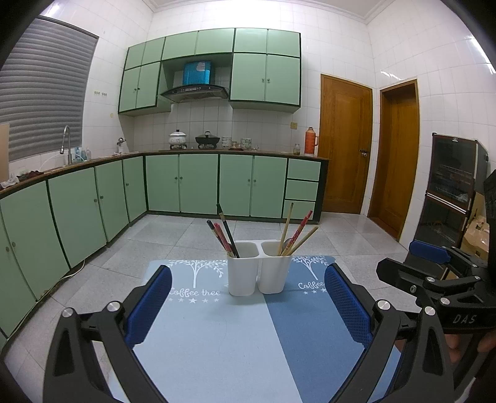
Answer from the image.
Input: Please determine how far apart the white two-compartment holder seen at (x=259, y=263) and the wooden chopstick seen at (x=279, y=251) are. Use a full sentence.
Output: The distance separating the white two-compartment holder seen at (x=259, y=263) and the wooden chopstick seen at (x=279, y=251) is roughly 6.2 centimetres.
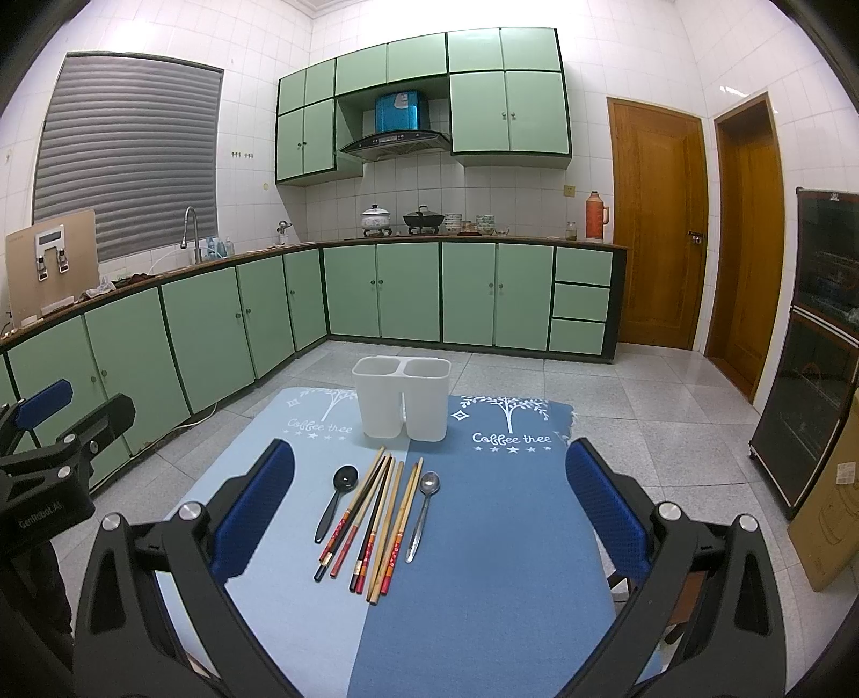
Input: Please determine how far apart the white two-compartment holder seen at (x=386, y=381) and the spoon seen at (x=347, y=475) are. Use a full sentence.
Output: The distance separating the white two-compartment holder seen at (x=386, y=381) and the spoon seen at (x=347, y=475) is roughly 15.4 centimetres.
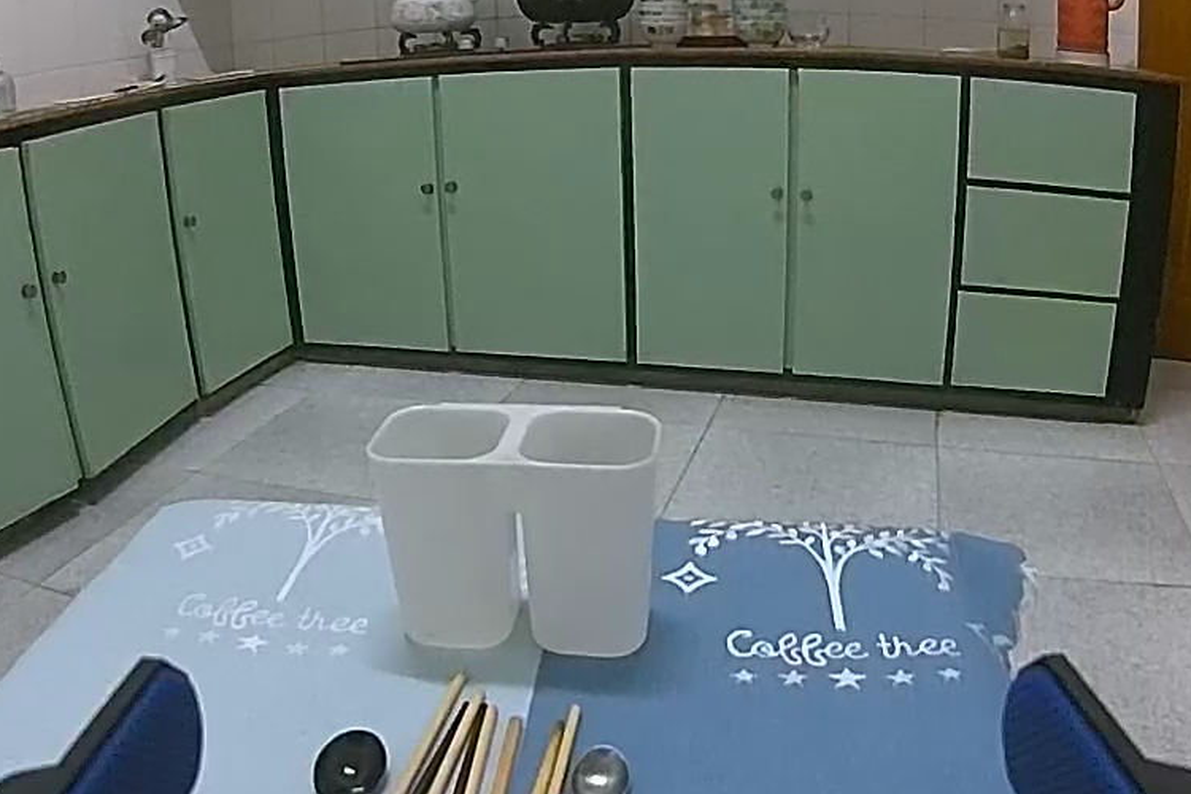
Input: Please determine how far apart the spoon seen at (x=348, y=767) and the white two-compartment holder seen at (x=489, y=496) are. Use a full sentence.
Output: The distance separating the spoon seen at (x=348, y=767) and the white two-compartment holder seen at (x=489, y=496) is roughly 15.7 centimetres.
